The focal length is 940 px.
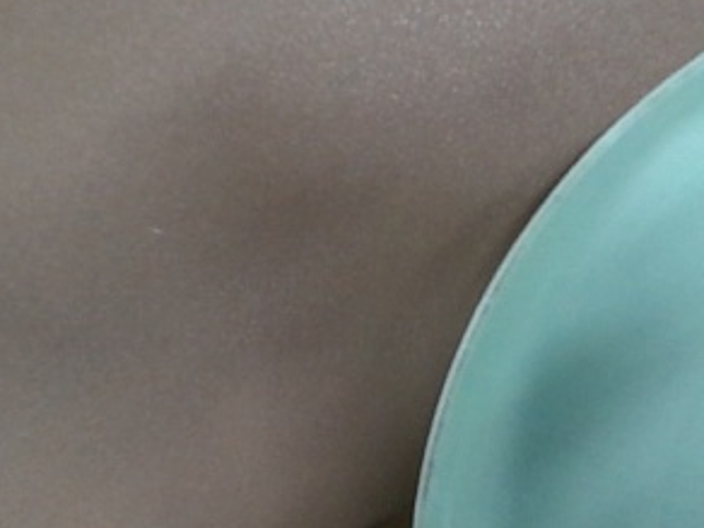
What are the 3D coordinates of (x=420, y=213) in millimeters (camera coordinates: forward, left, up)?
(140, -11, 8)

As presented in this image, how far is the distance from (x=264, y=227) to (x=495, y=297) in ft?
0.120

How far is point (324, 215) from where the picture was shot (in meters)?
0.141

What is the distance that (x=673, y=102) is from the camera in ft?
0.446

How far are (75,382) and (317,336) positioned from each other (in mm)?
38

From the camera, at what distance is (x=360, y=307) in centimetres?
14.3

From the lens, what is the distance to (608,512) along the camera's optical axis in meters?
0.150

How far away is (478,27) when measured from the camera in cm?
13.4

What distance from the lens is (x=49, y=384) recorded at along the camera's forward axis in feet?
0.487

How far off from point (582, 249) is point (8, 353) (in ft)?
0.293

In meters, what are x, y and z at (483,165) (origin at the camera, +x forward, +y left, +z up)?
(0.138, -0.020, 0.015)

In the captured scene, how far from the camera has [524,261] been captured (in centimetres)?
14.2

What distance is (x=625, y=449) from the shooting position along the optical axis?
5.87 inches

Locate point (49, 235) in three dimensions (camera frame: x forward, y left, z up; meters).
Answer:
(0.145, 0.044, 0.004)

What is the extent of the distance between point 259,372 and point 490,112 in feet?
0.173

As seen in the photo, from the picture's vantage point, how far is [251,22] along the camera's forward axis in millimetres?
137

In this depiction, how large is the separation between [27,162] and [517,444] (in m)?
0.086

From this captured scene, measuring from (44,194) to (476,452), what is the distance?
0.076 metres
